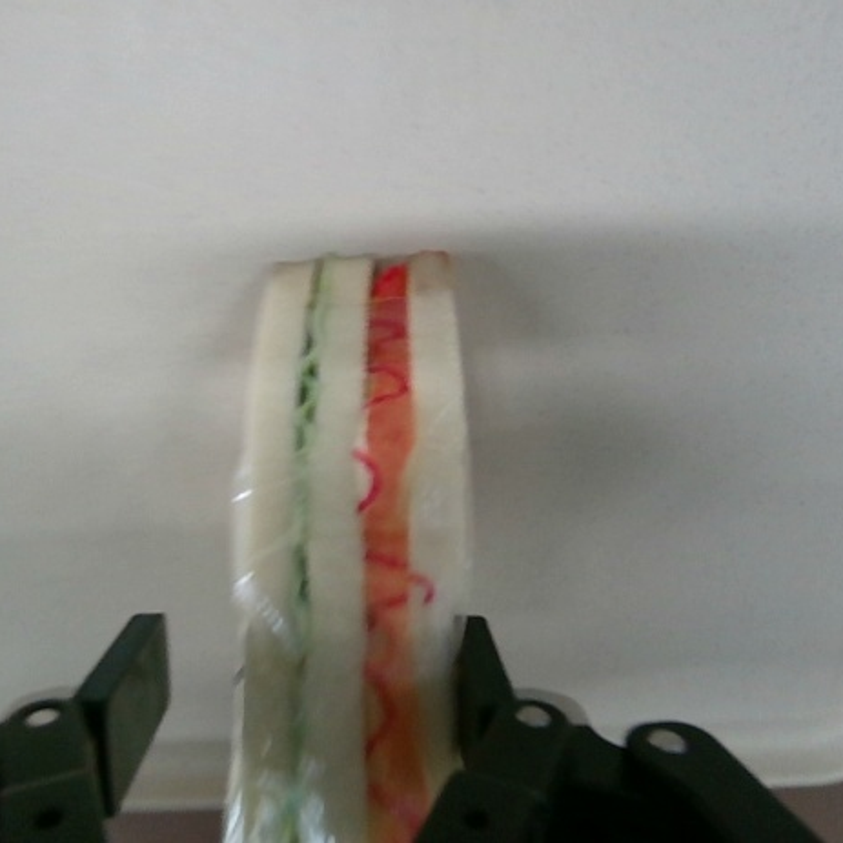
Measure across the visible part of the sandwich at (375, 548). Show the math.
Physical size ~ 4.6 cm
Edge pixels: (232, 545), (469, 551)
Apparent size = sqrt((469 - 232)**2 + (551 - 545)**2) = 237 px
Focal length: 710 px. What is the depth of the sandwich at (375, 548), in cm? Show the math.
Depth = focal length * physical size / apparent size = 710 * 4.6 / 237 = 13.8 cm
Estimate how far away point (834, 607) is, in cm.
22.7
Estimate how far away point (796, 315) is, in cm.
19.3
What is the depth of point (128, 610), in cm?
22.5
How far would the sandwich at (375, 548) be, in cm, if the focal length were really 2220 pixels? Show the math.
Depth = focal length * physical size / apparent size = 2220 * 4.6 / 237 = 43.1 cm
